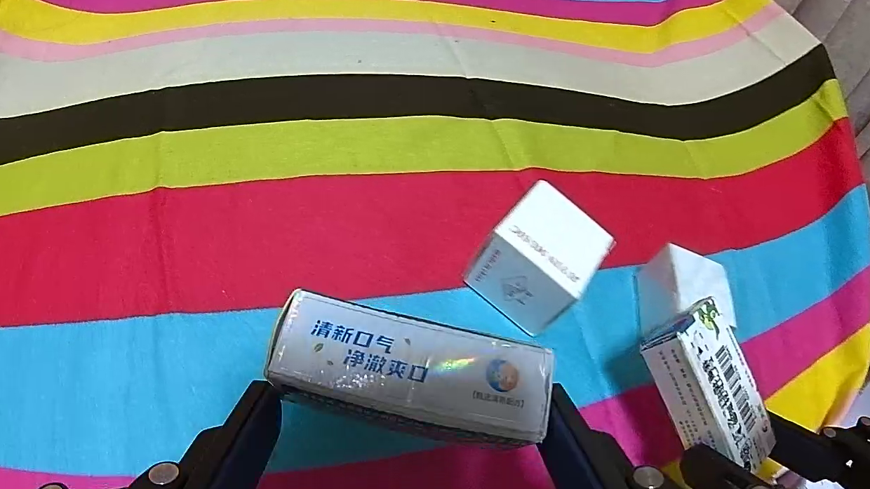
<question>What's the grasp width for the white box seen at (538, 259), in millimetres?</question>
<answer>41 millimetres</answer>
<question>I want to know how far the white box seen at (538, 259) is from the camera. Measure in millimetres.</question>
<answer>155 millimetres</answer>
